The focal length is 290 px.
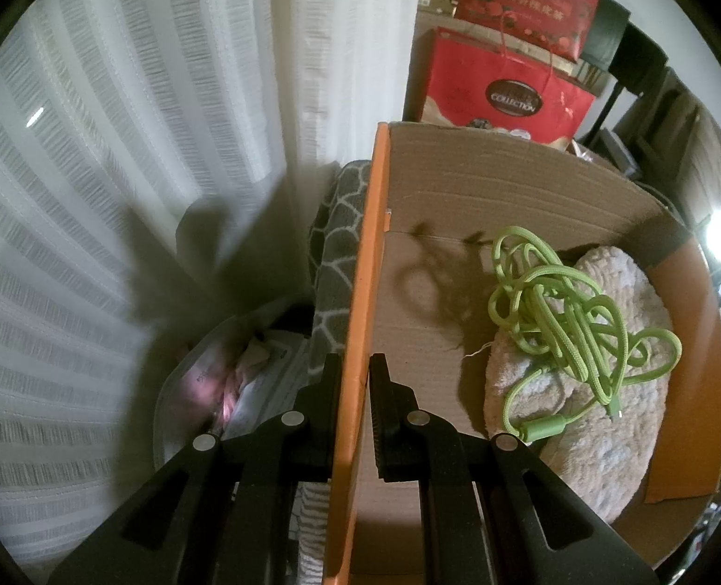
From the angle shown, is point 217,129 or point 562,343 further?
point 217,129

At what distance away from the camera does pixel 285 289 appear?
0.416 metres

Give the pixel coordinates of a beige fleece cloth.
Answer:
[605, 452]

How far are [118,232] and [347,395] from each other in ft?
0.626

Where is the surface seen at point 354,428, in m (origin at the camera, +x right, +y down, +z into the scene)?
(-0.001, 0.037, 0.071)

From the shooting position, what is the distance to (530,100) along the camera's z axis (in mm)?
373

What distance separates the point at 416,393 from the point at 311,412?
0.097 meters

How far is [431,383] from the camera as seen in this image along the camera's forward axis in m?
0.165

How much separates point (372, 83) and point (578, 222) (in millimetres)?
253

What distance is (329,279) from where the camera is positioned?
0.657 ft

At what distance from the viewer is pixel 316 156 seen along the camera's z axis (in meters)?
0.223

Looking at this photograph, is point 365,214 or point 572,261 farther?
point 572,261

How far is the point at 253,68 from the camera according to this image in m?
0.138

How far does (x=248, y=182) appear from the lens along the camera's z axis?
0.732ft

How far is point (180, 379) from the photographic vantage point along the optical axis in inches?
12.33

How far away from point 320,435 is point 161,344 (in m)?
0.294

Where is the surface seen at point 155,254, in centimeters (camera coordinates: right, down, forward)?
(-16.5, -3.1, 18.8)

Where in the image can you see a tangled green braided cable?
[567, 307]

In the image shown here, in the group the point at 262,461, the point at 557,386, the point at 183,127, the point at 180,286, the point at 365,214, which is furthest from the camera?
the point at 180,286
